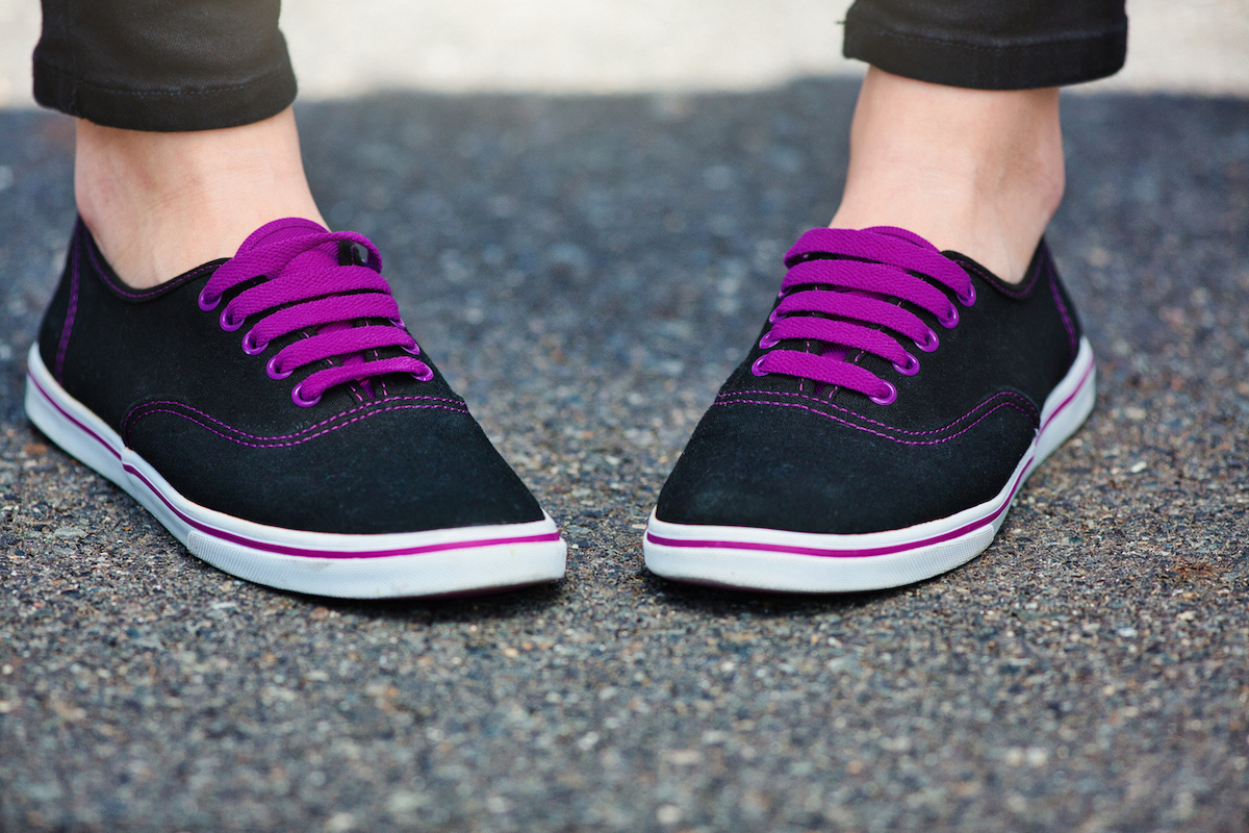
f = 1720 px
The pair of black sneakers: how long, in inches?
Approx. 16.4 inches.
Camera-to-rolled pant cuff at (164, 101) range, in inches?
Approx. 27.5 inches.
